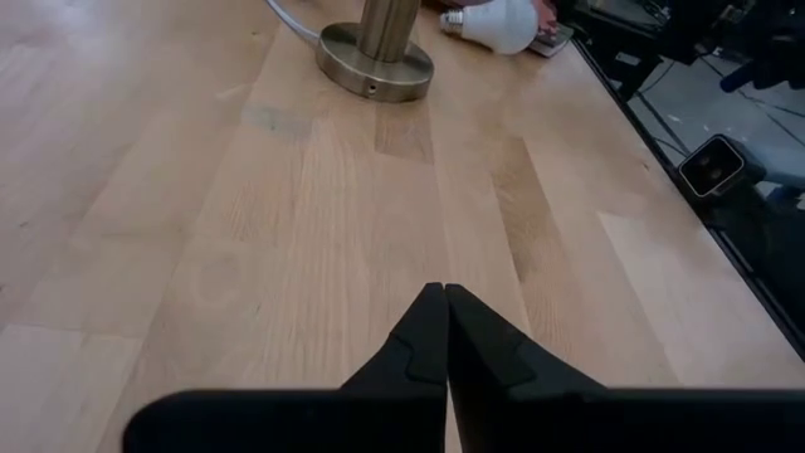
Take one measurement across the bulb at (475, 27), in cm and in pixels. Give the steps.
Physical size ≈ 10.3 cm
Opposite edges: (440, 27), (536, 27)
Apparent size = 536 − 440 = 96 px
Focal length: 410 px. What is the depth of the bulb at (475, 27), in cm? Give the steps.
Depth = focal length × physical size ÷ apparent size = 410 × 10.3 ÷ 96 = 44.0 cm
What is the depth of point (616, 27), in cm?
66.8
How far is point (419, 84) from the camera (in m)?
0.33
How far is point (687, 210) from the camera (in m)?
0.35
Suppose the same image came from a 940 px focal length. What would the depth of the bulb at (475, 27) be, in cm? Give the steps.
Depth = focal length × physical size ÷ apparent size = 940 × 10.3 ÷ 96 = 100.9 cm
